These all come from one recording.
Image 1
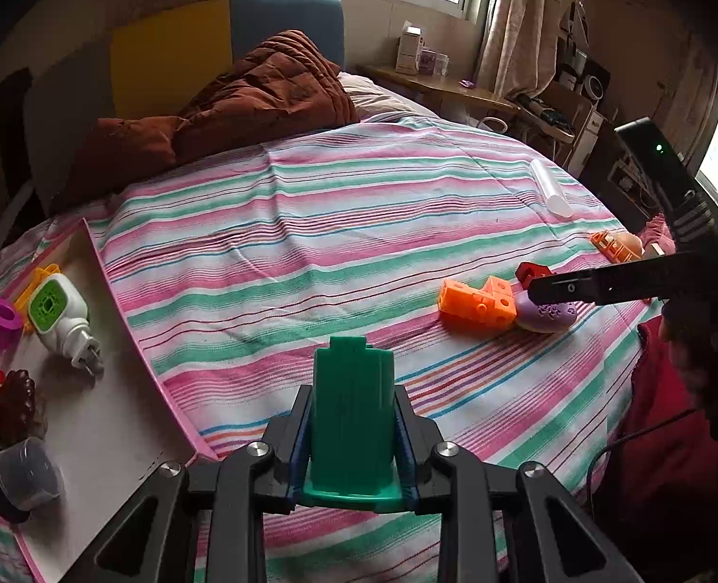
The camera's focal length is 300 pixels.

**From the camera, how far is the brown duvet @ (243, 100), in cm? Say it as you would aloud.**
Thirty-four centimetres.

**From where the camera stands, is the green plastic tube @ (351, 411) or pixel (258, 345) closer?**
The green plastic tube @ (351, 411).

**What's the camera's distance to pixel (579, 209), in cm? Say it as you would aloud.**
Forty-one centimetres.

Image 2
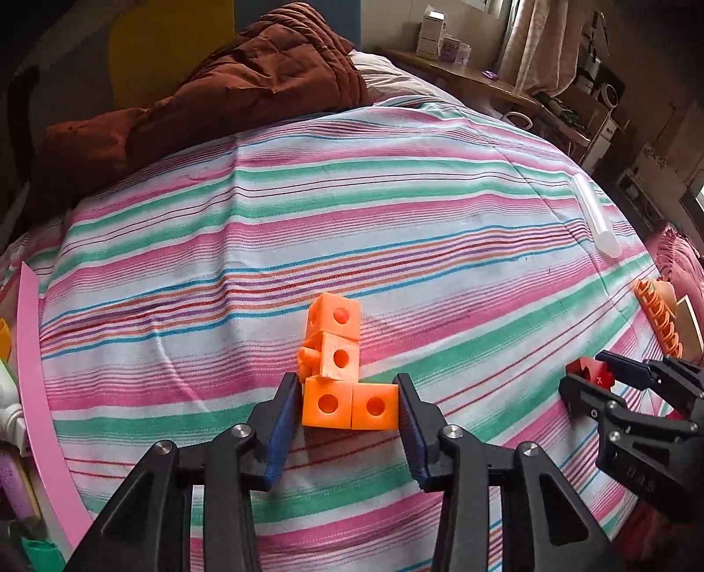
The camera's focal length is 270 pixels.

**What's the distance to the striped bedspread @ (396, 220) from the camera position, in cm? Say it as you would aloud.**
Nineteen centimetres.

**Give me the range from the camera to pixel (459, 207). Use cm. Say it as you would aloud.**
Twenty centimetres.

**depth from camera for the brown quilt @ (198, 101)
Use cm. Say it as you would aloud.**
Nineteen centimetres.

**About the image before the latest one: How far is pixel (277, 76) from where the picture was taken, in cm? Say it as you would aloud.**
Forty-one centimetres.

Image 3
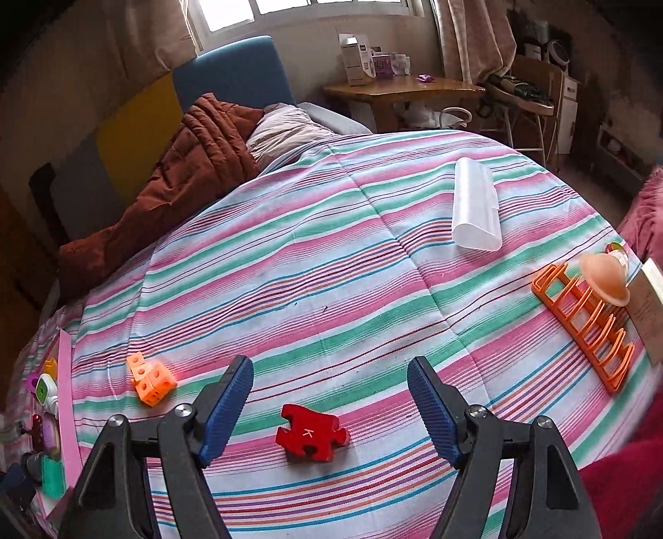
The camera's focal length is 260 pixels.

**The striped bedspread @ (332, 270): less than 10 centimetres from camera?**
No.

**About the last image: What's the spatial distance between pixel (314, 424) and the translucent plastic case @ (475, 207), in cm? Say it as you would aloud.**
Twenty-four centimetres.

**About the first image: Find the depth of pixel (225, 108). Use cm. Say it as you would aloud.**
Thirty-two centimetres.

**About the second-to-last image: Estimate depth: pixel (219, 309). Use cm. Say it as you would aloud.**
Fourteen centimetres.

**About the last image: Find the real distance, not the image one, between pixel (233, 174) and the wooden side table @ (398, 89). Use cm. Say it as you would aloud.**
Sixty-three centimetres.

